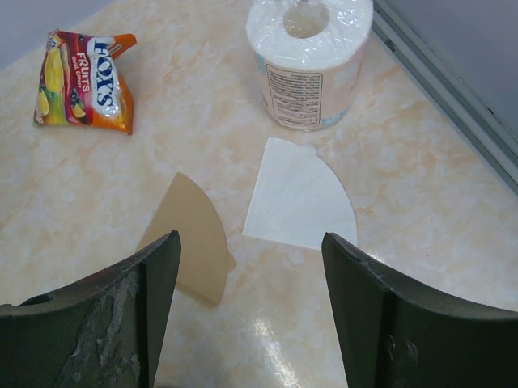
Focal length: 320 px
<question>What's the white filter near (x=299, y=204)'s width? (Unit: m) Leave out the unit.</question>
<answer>0.107</answer>
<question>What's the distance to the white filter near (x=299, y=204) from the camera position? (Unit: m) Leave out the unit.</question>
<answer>0.337</answer>
